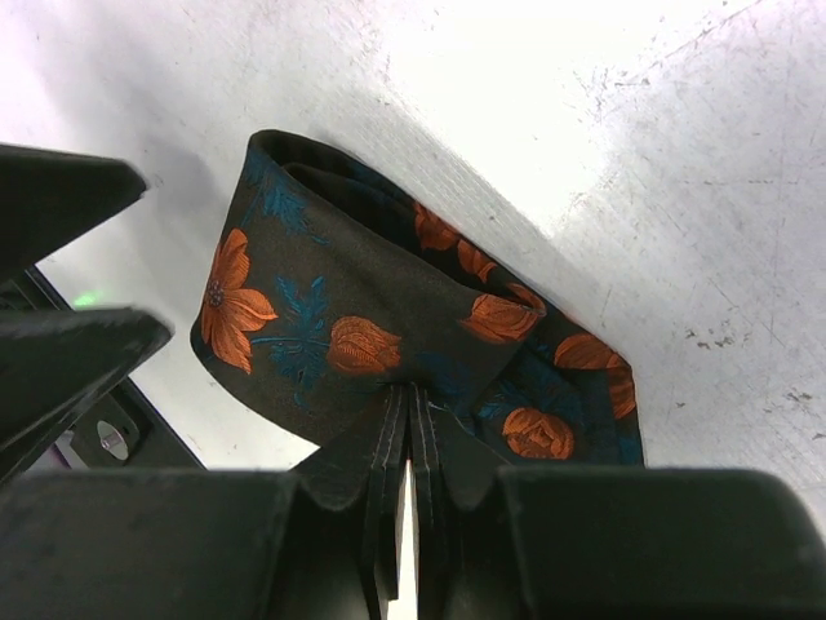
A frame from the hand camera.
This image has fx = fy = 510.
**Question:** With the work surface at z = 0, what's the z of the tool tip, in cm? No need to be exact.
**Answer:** 4 cm.

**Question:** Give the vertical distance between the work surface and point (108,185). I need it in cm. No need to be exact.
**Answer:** 4 cm.

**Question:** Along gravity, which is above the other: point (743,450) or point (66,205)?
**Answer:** Point (66,205).

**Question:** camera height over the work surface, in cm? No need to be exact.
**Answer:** 15 cm.

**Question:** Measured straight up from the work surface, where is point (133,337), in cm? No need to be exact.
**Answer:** 8 cm.

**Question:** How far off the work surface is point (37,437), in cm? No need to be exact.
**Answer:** 10 cm.

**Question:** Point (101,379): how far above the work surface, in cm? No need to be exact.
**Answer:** 9 cm.

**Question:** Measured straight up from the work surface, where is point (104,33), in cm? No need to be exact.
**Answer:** 0 cm.

